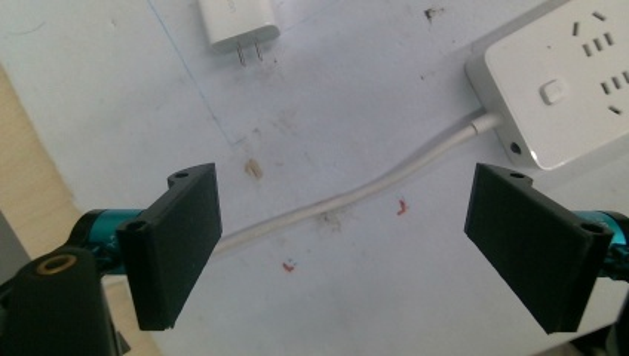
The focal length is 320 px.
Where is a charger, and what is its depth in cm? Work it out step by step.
Pixel: (241, 24)
Endpoints: (208, 32), (279, 32)
Size in the image = 279 - 208 = 71 px
Actual size: about 4.7 cm
Depth = focal length * actual size / size in the image = 320 * 4.7 / 71 = 21.2 cm
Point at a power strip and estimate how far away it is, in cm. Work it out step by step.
Pixel: (549, 76)
Endpoints: (539, 20), (602, 146)
Size in the image = sqrt((602 - 539)^2 + (146 - 20)^2) = 141 px
Actual size: about 8.5 cm
Depth = focal length * actual size / size in the image = 320 * 8.5 / 141 = 19.3 cm
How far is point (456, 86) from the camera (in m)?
0.22
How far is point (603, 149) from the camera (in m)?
0.22
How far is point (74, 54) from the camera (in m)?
0.24
